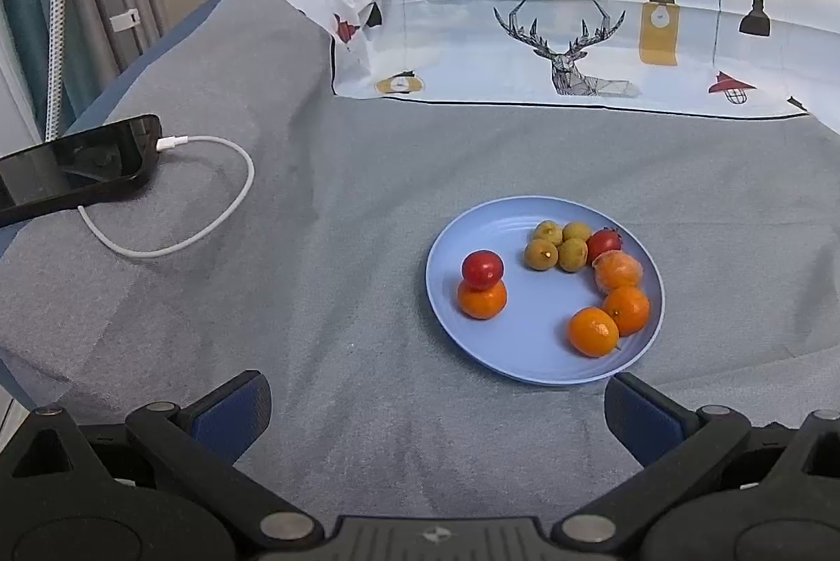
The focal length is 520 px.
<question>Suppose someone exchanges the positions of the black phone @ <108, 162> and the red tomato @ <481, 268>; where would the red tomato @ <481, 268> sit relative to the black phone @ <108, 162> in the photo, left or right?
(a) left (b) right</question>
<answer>a</answer>
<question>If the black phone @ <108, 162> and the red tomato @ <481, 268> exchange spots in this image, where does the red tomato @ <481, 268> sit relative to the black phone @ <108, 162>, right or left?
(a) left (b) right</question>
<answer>a</answer>
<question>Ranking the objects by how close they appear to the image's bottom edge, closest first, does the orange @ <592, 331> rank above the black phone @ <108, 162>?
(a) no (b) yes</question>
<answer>b</answer>
